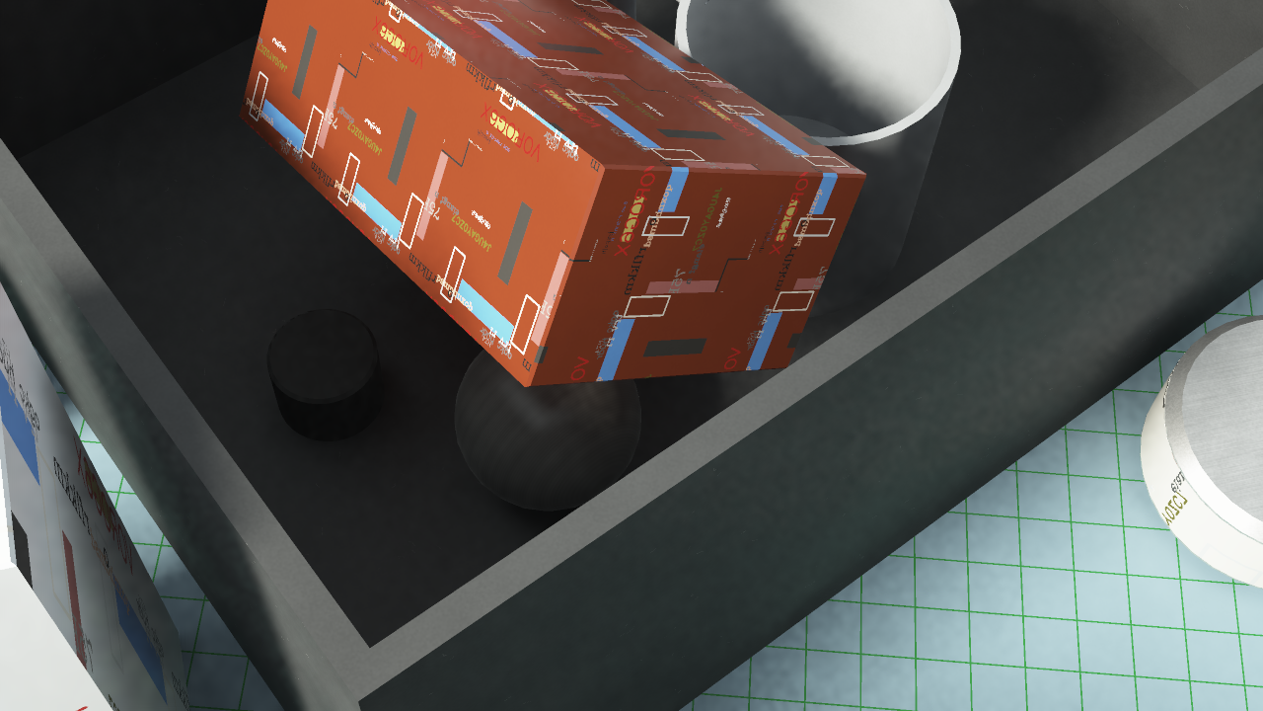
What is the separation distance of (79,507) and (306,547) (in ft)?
0.484

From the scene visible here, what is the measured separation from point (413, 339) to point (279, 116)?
9.9cm

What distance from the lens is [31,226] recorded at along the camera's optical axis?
393 mm

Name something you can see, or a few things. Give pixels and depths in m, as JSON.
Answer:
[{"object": "ball", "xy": [545, 435], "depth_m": 0.503}]

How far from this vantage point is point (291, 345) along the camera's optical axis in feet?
1.777

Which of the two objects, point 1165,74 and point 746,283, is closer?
point 746,283

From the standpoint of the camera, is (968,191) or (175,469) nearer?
(175,469)

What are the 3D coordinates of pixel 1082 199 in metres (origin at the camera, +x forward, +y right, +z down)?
(0.408, 0.105, -0.036)

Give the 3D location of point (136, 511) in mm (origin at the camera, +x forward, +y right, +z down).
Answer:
(544, -154, 48)

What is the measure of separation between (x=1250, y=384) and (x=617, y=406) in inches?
7.82

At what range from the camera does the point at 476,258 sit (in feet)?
1.444

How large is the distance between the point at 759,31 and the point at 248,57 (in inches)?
7.41

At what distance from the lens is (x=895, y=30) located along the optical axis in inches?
22.18

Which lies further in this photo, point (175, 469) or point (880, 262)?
point (880, 262)

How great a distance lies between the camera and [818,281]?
477 mm

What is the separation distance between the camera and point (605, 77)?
466mm

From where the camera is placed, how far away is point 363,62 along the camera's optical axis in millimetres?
474

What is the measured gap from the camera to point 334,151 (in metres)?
0.486
